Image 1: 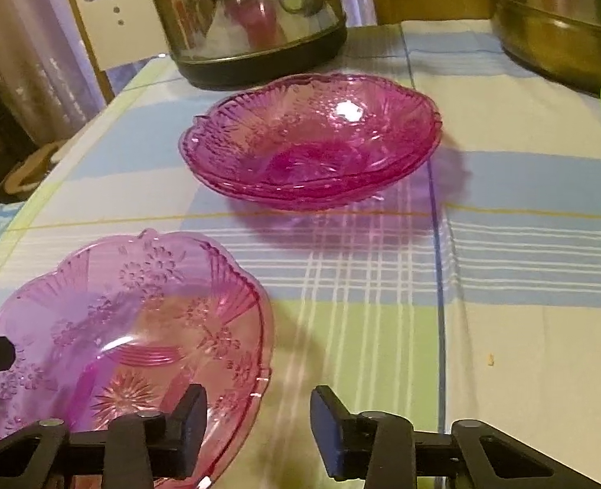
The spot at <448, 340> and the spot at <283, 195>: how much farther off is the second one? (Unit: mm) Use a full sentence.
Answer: Depth-wise, the spot at <283, 195> exceeds the spot at <448, 340> by 48 mm.
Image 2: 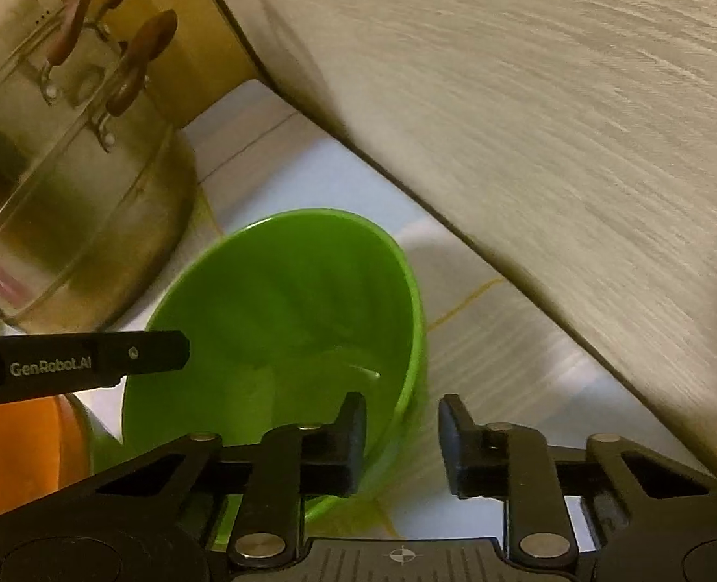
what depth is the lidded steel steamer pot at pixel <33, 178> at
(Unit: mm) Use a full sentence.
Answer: The distance from the camera to the lidded steel steamer pot at pixel <33, 178> comes out to 264 mm.
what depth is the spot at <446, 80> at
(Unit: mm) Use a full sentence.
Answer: The spot at <446, 80> has a depth from the camera of 168 mm.
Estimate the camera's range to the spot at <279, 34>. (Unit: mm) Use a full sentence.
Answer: The distance from the camera to the spot at <279, 34> is 349 mm.
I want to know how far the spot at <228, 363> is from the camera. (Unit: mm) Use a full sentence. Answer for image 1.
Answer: The camera is separated from the spot at <228, 363> by 181 mm.
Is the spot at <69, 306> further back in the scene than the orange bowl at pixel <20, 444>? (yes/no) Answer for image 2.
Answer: Yes.
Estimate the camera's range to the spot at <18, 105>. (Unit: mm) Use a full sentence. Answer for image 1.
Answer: The distance between the lens and the spot at <18, 105> is 1701 mm.
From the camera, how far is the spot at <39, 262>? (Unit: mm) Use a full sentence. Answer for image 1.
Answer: The spot at <39, 262> sits 308 mm from the camera.
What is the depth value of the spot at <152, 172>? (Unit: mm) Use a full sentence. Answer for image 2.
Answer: The distance between the lens and the spot at <152, 172> is 343 mm.
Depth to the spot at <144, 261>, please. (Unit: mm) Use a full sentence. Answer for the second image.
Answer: Looking through the camera, the spot at <144, 261> is about 354 mm away.
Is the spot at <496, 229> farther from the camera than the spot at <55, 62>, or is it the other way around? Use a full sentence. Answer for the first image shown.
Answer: Between the spot at <496, 229> and the spot at <55, 62>, the object deeper in the scene is the spot at <55, 62>.
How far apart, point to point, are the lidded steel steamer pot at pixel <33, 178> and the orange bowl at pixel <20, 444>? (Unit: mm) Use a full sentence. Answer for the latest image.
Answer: The vector from the lidded steel steamer pot at pixel <33, 178> to the orange bowl at pixel <20, 444> has a length of 172 mm.
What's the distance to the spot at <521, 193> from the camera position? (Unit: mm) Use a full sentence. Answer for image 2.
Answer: The z-distance from the camera to the spot at <521, 193> is 178 mm.
